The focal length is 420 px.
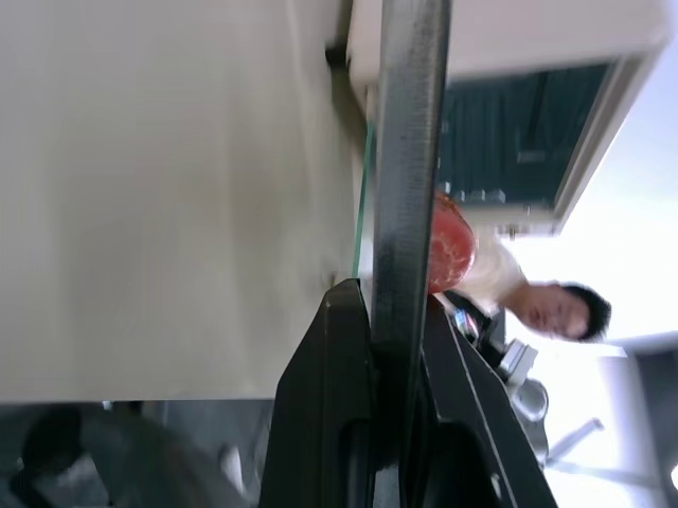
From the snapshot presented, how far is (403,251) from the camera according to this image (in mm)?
58

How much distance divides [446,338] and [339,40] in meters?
0.307

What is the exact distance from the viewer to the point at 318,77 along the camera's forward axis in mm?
294

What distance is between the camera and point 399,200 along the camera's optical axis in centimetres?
5.7

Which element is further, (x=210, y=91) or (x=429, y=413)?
(x=210, y=91)

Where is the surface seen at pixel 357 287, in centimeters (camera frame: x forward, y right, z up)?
(8.6, 0.4, -0.6)

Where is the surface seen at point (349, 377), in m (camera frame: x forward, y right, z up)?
(0.062, 0.002, -0.018)

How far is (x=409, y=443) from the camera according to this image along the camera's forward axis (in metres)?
0.063

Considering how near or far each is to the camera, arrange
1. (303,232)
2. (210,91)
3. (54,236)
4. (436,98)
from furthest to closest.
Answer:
(303,232) > (210,91) > (54,236) > (436,98)

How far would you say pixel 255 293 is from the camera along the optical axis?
0.237m

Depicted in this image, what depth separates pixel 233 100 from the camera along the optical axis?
0.212 meters

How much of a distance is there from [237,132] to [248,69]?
0.119 feet

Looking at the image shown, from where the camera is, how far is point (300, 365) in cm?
6.6

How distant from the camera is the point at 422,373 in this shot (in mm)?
64

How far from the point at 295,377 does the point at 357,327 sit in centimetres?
1.4

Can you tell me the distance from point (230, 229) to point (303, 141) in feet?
0.311

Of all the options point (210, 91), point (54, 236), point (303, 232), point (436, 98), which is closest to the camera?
point (436, 98)

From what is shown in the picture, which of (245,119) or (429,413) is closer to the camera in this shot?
(429,413)

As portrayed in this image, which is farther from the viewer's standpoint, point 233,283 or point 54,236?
point 233,283

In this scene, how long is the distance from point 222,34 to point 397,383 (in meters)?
0.200

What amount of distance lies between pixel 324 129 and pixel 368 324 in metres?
0.255

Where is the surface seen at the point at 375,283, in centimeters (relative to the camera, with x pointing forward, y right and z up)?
(6.1, 0.5, -0.4)

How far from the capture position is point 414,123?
0.181 ft
